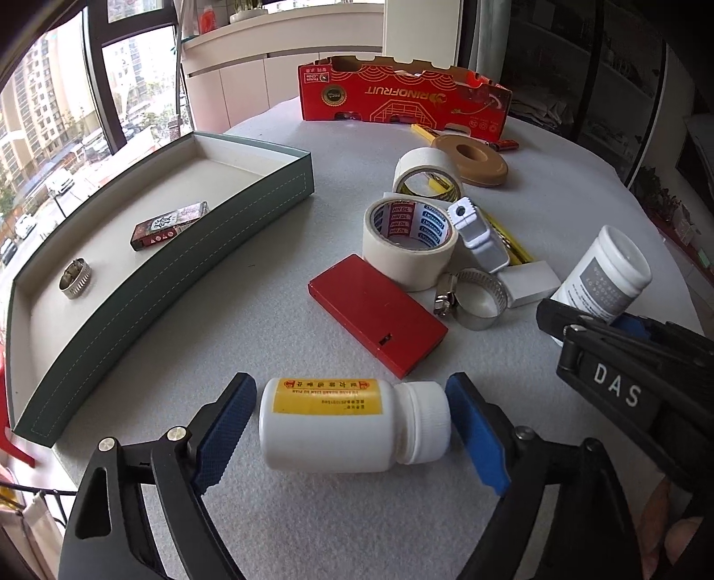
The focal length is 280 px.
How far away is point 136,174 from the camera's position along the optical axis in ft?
0.699

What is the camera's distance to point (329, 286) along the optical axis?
0.138 metres

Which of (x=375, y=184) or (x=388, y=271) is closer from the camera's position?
(x=388, y=271)

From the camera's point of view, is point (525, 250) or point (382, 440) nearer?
point (382, 440)

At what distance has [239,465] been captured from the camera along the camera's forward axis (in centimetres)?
9.6

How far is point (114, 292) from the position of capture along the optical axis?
0.335 ft

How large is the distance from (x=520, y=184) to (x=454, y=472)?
0.924ft

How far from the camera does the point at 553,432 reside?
0.325 feet

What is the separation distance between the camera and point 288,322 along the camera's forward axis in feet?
0.453

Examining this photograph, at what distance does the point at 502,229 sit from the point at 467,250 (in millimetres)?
45

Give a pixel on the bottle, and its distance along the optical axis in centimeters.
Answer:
[353, 430], 8.0 centimeters

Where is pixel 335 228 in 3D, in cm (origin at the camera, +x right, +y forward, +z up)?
(-1.0, 18.0, 5.1)

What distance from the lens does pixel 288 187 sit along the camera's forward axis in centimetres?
17.7

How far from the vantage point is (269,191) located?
0.539 feet

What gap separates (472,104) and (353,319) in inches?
13.74

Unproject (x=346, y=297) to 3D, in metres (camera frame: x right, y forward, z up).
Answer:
(-0.002, 0.134, 0.004)

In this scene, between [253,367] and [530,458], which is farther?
[253,367]

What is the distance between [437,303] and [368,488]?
9.4cm
